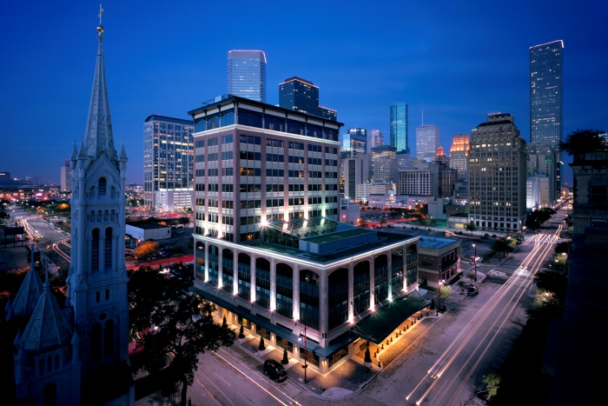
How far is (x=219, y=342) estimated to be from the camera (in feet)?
152

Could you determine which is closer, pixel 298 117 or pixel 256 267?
pixel 256 267

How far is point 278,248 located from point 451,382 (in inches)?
1167

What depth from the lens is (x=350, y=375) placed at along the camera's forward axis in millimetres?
37500

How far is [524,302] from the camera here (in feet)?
196

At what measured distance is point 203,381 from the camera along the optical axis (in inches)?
1436

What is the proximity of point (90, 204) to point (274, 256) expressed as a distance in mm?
24409

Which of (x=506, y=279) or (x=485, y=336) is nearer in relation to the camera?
(x=485, y=336)

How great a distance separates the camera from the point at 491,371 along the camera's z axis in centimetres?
3700

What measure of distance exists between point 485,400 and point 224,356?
32283 millimetres

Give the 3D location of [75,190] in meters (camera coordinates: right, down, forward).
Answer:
(-21.82, -1.16, 28.41)

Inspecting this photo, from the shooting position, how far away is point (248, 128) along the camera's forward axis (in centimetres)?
5409

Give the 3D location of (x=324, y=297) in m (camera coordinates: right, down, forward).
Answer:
(2.64, 12.26, 38.59)

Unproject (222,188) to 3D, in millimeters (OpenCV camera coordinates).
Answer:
(-15271, -2777, 56031)

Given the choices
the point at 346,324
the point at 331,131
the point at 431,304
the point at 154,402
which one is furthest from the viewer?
the point at 331,131

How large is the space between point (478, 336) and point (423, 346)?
9976mm

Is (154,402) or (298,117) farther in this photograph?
(298,117)

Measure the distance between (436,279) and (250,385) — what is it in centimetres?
4969

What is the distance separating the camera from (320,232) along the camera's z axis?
52406 mm

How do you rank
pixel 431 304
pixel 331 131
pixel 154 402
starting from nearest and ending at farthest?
1. pixel 154 402
2. pixel 431 304
3. pixel 331 131

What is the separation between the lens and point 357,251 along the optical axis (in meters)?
45.5

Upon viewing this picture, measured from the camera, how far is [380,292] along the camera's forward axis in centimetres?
4894

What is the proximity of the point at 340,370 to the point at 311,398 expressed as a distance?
6.53 meters
